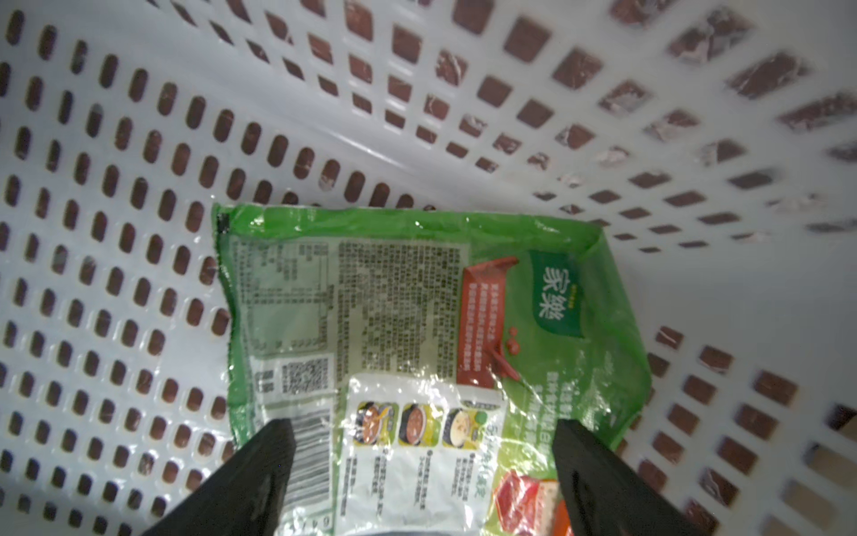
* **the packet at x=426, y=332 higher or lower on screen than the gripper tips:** Higher.
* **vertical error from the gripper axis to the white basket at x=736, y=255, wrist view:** 5.3 centimetres up.
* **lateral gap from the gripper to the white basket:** 8.6 centimetres to the right.
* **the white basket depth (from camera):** 8.2 centimetres.
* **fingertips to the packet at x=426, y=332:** 3.2 centimetres.
